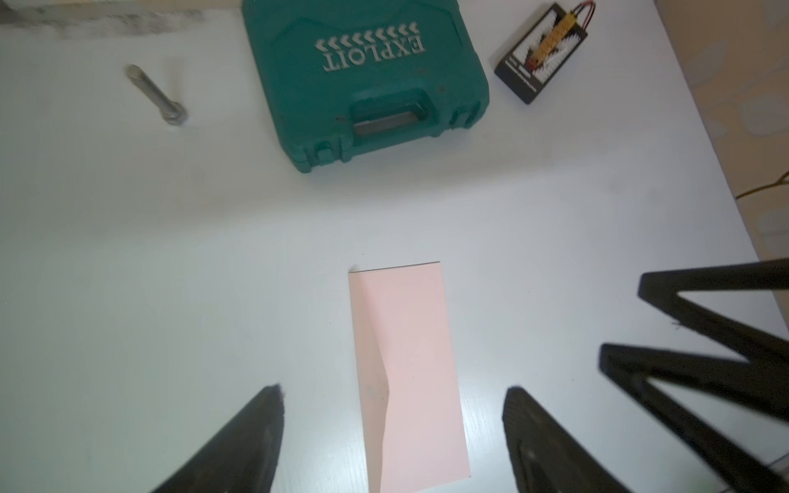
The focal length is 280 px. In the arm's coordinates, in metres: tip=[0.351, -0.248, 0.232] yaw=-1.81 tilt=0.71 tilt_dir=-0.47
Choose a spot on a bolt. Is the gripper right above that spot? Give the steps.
Bolt: pixel (156, 93)
Spot straight below the gripper: (354, 336)
Error right in the picture ≈ -0.205 m
Error up in the picture ≈ 0.224 m
Picture right, in the arm's axes = (cos(yaw), sin(yaw)) = (cos(-1.81), sin(-1.81)) = (-0.237, -0.972)
Picture up, in the arm's axes = (-sin(yaw), cos(yaw)) = (0.972, -0.237)
Move = error right × picture right + error up × picture up = -0.205 × (-0.237, -0.972) + 0.224 × (0.972, -0.237) = (0.266, 0.146) m
Target = tip + move = (0.351, -0.248) + (0.266, 0.146) = (0.617, -0.102) m
Distance to move = √(0.266² + 0.146²) = 0.303 m
Lined up (within 0.02 m)? 0.303 ≥ 0.02, so no
